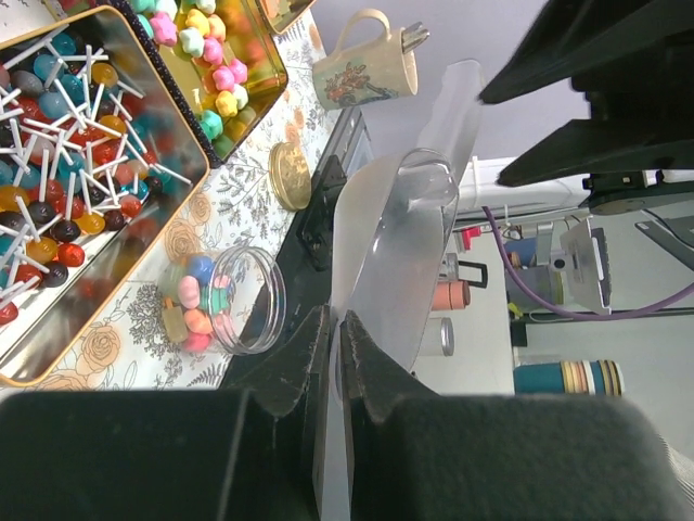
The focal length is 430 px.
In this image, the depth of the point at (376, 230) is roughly 155 millimeters.
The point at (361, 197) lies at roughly 158 millimeters from the camera.
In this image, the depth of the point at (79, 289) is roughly 252 millimeters.
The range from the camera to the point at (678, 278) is 2520 millimeters.
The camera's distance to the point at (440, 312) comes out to 1052 millimeters.
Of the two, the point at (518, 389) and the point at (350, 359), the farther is the point at (518, 389).
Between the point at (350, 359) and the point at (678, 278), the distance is 3168 millimeters.
